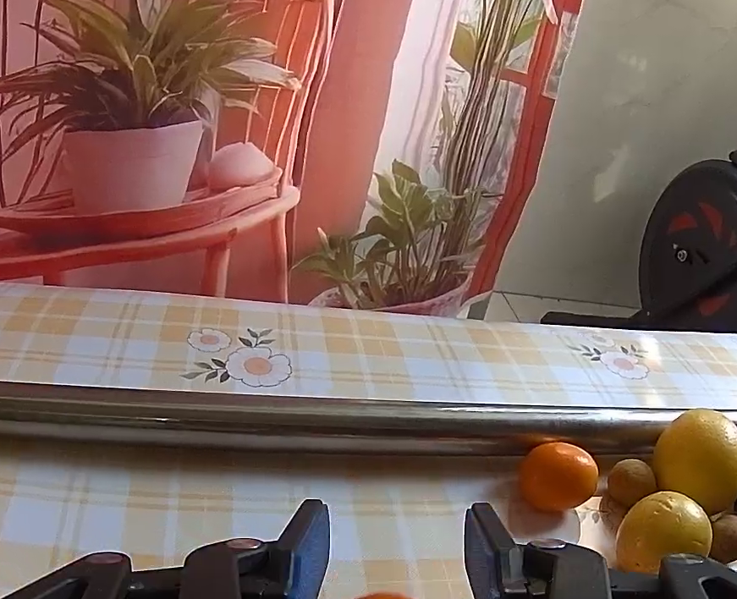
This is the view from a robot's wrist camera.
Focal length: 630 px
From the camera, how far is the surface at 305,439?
roughly 29.2cm
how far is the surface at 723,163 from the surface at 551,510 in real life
roughly 117.9cm
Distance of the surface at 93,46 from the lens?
roughly 46.2cm
